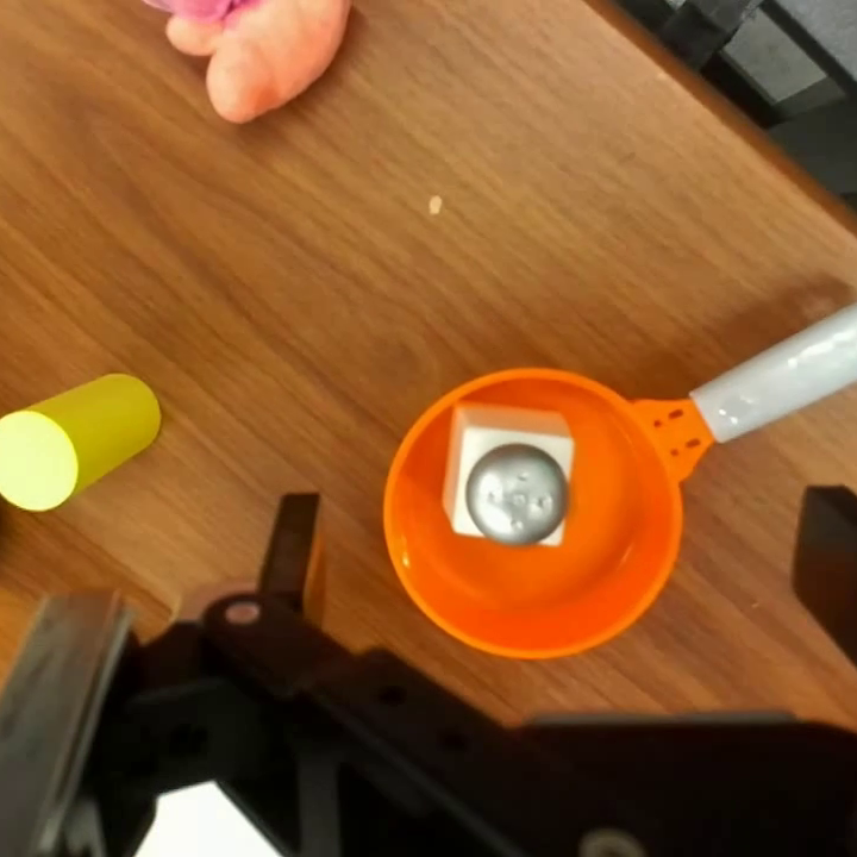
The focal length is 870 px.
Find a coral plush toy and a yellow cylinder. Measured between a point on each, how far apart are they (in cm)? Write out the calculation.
Coral plush toy: pixel (271, 39), depth ≈ 24.4 cm
Yellow cylinder: pixel (55, 444), depth ≈ 25.9 cm
Gap in the image plane ≈ 13.2 cm
Depth gap = 25.9 - 24.4 = 1.5 cm
Total distance = √(gap in the image plane² + depth gap²) = √(13.2² + 1.5²) = 13.3 cm
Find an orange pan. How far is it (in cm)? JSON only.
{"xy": [536, 602], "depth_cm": 29.1}
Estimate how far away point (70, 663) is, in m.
0.102
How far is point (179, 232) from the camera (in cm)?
29.7
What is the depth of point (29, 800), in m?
0.082
